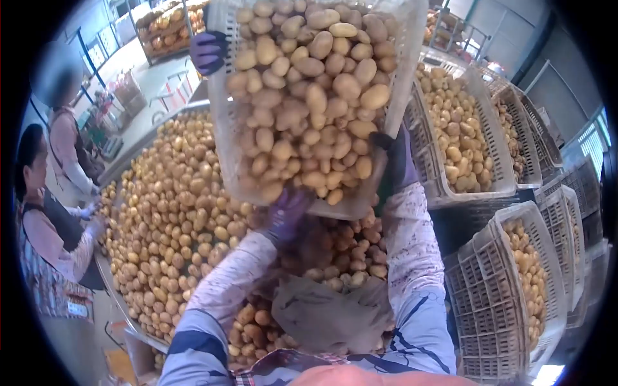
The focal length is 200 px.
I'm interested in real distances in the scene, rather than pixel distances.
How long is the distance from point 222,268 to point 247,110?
1.076ft

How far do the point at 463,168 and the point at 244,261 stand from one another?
0.594 meters

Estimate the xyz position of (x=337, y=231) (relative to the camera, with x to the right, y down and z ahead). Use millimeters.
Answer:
(64, 99, 559)

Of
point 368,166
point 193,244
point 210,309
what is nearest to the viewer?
point 210,309

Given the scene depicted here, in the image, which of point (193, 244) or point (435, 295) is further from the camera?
point (193, 244)

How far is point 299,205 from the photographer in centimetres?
46.5

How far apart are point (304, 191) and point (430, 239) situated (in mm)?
301

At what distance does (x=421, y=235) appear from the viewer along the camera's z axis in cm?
31.6

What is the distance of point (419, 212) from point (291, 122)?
30.6 centimetres

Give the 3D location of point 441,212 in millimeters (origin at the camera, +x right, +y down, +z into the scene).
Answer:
(408, 50, 546)

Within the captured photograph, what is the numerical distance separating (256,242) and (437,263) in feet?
1.167

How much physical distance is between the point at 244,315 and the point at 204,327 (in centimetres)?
25.7

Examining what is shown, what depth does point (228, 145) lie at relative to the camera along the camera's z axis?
41.2 centimetres

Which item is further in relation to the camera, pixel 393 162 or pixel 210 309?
pixel 393 162

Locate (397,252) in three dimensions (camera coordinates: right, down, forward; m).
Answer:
(0.159, 0.107, 0.347)

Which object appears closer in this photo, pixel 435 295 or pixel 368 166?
pixel 435 295

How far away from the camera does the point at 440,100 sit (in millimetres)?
456

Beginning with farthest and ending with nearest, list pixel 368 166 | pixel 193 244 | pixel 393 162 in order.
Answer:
pixel 193 244 → pixel 368 166 → pixel 393 162

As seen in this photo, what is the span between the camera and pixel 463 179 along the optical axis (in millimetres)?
438

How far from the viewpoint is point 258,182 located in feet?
1.679

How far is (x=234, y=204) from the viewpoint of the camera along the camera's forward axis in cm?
54.8

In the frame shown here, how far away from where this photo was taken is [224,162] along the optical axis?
41.4 cm

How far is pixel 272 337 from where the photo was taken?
0.417 metres
